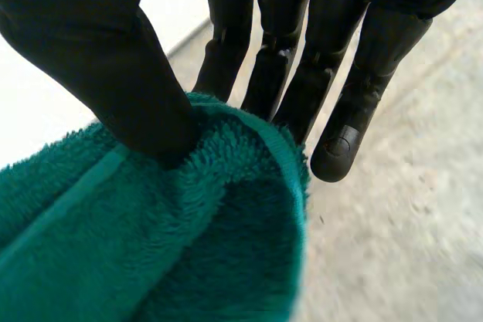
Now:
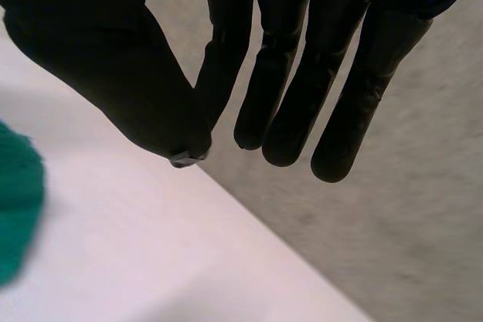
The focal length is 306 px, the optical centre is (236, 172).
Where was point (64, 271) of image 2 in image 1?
out of view
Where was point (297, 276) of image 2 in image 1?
out of view
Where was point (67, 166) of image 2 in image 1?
out of view
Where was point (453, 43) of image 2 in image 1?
[393, 263]
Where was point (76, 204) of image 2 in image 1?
out of view
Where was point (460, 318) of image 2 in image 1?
out of view
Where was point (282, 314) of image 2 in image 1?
out of view
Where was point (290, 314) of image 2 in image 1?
out of view
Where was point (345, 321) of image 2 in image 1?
out of view
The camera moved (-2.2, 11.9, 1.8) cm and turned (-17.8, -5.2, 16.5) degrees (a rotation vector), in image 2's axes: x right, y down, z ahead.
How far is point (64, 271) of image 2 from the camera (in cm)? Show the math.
Match in image 1: out of view, so can't triangulate
Depth by eye ≈ 29.3 cm
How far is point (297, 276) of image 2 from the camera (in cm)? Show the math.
Match in image 1: out of view, so can't triangulate
Depth by eye ≈ 54.8 cm
